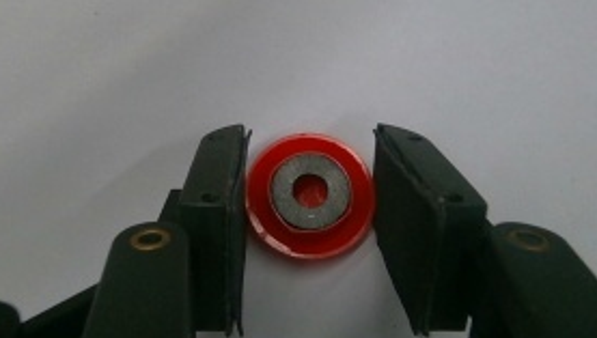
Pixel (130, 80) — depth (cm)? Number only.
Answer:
12.0
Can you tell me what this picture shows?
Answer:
A red round object with a grey ring in its middle sits between two dark gripper jaws over a plain pale surface.
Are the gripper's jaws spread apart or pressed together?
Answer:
Spread apart
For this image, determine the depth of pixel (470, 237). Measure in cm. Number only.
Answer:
6.8
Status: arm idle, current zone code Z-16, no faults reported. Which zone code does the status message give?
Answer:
The zone code given is Z-16.
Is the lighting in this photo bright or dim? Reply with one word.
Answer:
Dim
